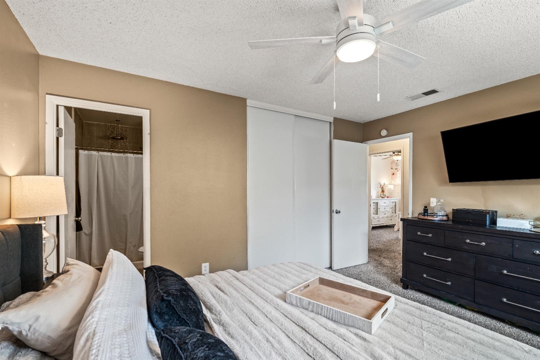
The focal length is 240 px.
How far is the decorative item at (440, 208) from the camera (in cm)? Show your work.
Endpoints: (440, 199), (440, 216)
Actual size ≈ 21.6 cm
Size in the image = 216 - 199 = 17 px
Depth = focal length × actual size / size in the image = 240 × 21.6 / 17 = 304.9 cm
